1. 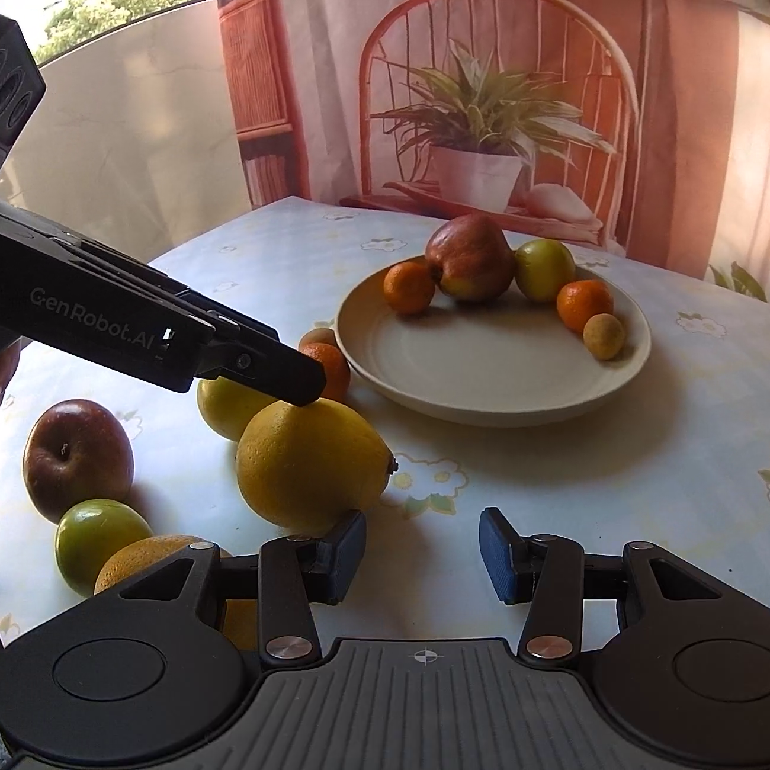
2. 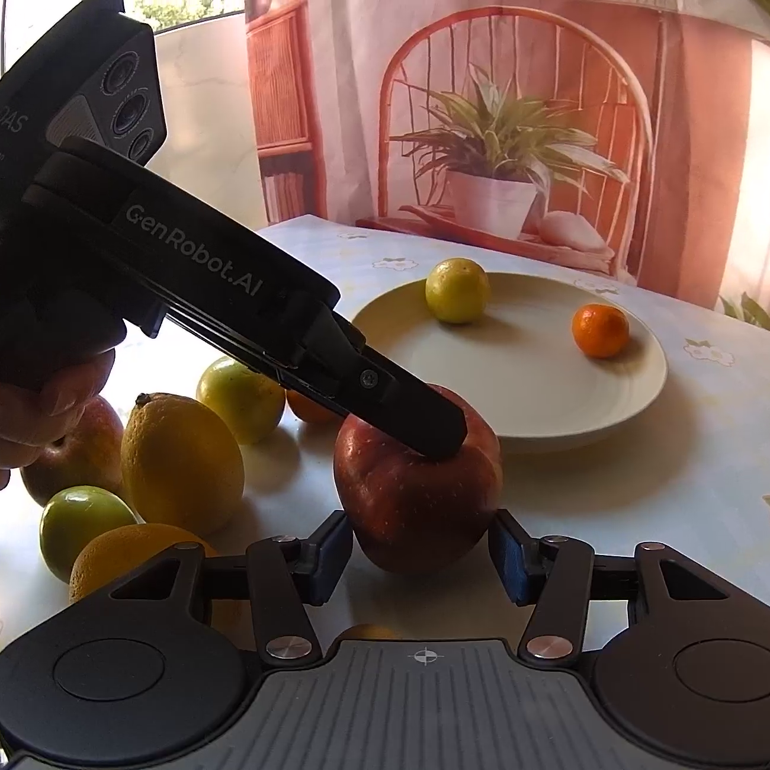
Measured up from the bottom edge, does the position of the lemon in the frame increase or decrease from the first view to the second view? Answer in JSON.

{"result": "increase"}

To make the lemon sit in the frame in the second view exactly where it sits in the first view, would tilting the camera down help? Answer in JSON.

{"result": "no"}

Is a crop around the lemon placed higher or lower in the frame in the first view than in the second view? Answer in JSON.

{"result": "lower"}

